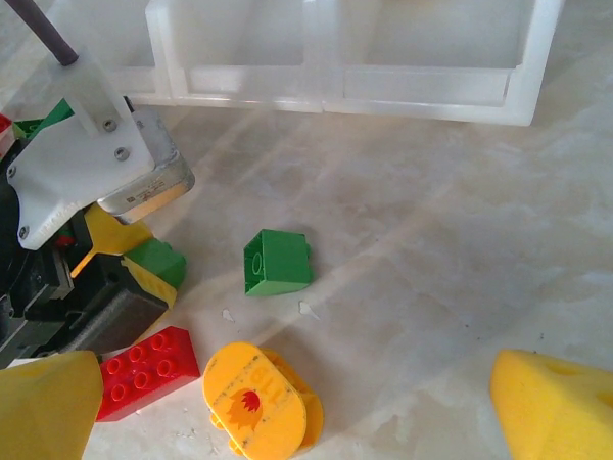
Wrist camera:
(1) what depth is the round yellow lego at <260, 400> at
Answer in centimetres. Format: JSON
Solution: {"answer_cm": 19.6}
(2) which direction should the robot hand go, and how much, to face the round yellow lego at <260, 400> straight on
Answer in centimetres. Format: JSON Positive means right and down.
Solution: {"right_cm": -1.7, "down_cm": 9.2}
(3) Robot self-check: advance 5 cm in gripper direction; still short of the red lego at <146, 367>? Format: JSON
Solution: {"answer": true}
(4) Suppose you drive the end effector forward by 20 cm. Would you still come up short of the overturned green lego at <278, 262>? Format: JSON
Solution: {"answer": false}
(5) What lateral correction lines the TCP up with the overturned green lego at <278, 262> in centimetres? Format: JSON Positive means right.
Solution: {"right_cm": -0.9}
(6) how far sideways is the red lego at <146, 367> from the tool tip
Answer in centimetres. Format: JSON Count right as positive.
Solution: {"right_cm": -8.8}
